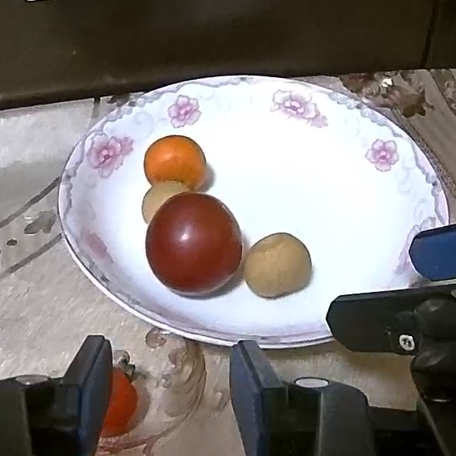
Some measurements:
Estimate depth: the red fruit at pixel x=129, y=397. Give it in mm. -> 211 millimetres.
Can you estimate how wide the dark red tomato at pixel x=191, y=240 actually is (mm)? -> 38 millimetres.
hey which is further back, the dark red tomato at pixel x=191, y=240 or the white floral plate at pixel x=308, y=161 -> The white floral plate.
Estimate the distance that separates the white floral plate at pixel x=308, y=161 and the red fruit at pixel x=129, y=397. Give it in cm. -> 16.6 centimetres.
